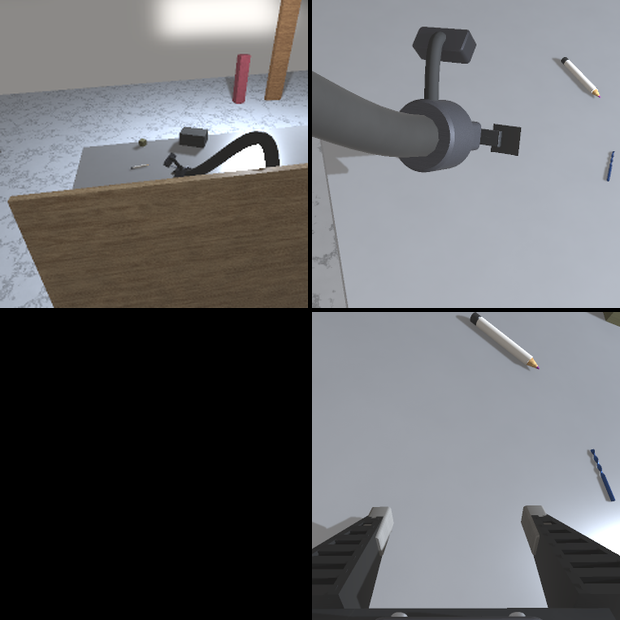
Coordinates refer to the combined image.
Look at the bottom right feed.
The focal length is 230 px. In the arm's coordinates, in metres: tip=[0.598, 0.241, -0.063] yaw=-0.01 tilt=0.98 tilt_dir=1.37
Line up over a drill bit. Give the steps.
Drill bit: pixel (603, 477)
Going straight down, the gripper lands at: (442, 527)
Offset right in the image ≈ 0.146 m
Offset up in the image ≈ 0.051 m
Image right, in the arm's axes = (cos(yaw), sin(yaw)) = (cos(-0.01), sin(-0.01)) = (1.000, -0.010)
Image up, in the arm's axes = (-sin(yaw), cos(yaw)) = (0.010, 1.000)
Move = offset right · image right + offset up · image up = 0.146 · (1.000, -0.010) + 0.051 · (0.010, 1.000) = (0.147, 0.050) m
Goal = tip + move = (0.598, 0.241) + (0.147, 0.050) = (0.745, 0.291) m
Length of the move = √(0.147² + 0.050²) = 0.155 m
Lined up already (within 0.02 m)? 0.155 ≥ 0.02, so no
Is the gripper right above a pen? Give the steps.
Pen: pixel (503, 341)
Going straight down, the gripper lands at: (442, 527)
Offset right in the image ≈ 0.060 m
Offset up in the image ≈ 0.195 m
Image right, in the arm's axes = (cos(yaw), sin(yaw)) = (cos(-0.01), sin(-0.01)) = (1.000, -0.010)
Image up, in the arm's axes = (-sin(yaw), cos(yaw)) = (0.010, 1.000)
Move = offset right · image right + offset up · image up = 0.060 · (1.000, -0.010) + 0.195 · (0.010, 1.000) = (0.062, 0.194) m
Goal = tip + move = (0.598, 0.241) + (0.062, 0.194) = (0.660, 0.435) m
Length of the move = √(0.062² + 0.194²) = 0.204 m
Lined up (within 0.02 m)? 0.204 ≥ 0.02, so no
